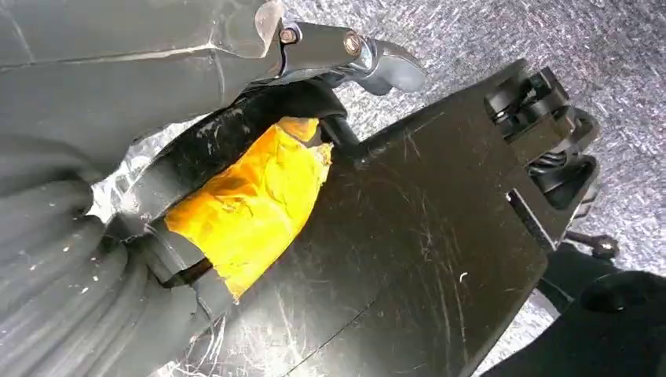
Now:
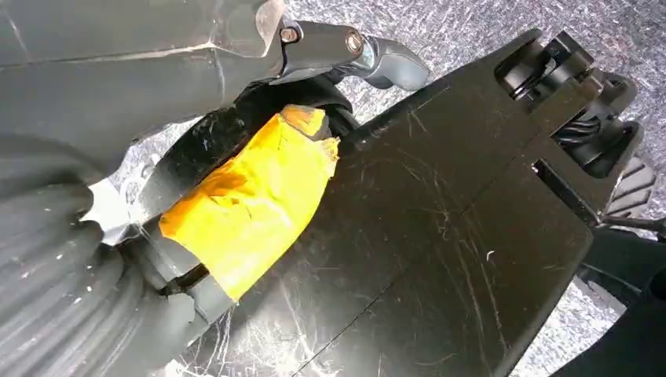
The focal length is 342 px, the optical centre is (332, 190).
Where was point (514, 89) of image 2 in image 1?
[496, 113]
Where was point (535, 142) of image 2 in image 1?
[511, 173]
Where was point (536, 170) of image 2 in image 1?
[509, 199]
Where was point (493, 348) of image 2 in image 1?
[457, 359]
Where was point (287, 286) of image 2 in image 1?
[282, 294]
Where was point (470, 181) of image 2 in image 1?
[453, 206]
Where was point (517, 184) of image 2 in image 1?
[492, 212]
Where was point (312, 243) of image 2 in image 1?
[309, 256]
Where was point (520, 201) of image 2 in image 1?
[493, 228]
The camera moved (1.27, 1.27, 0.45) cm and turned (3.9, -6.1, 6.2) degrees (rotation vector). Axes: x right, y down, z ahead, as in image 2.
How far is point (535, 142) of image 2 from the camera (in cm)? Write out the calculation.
Match in image 1: (511, 173)
Lens distortion: small
Corrected for the turn = (511, 173) rotated by (-3.9, 6.1, -6.2) degrees = (558, 173)
Parallax in y = 173 - 142 = 31 px
Pixels from centre = 173 - 190 = -17 px
Depth = (focal length × move down - pixels from centre × move ahead) / parallax = (342 × 1.27 - (-17) × 0.45) / 31 = (434.34 - (-7.65)) / 31 = 441.99 / 31 = 14.3 cm
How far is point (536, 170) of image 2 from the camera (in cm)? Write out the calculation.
Match in image 1: (509, 199)
Lens distortion: small
Corrected for the turn = (509, 199) rotated by (-3.9, 6.1, -6.2) degrees = (560, 201)
Parallax in y = 201 - 170 = 31 px
Pixels from centre = 201 - 190 = 11 px
Depth = (focal length × move down - pixels from centre × move ahead) / parallax = (342 × 1.27 - 11 × 0.45) / 31 = (434.34 - 4.95) / 31 = 429.39 / 31 = 13.9 cm
